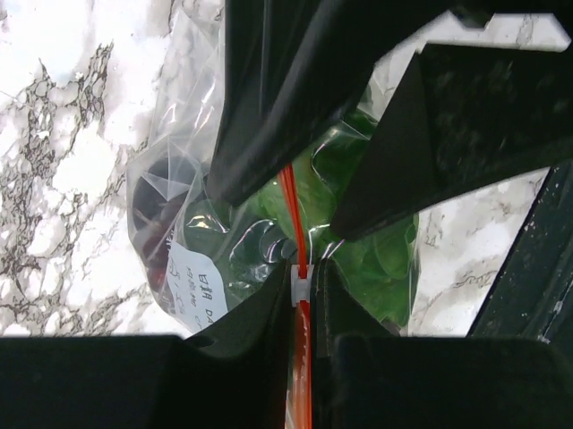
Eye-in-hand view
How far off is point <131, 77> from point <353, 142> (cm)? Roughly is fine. 24 cm
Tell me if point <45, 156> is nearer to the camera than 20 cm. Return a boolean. False
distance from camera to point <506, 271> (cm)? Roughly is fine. 33 cm
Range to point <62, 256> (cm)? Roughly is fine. 34 cm
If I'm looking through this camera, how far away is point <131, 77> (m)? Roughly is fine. 0.32 m
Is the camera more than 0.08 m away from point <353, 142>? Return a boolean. True
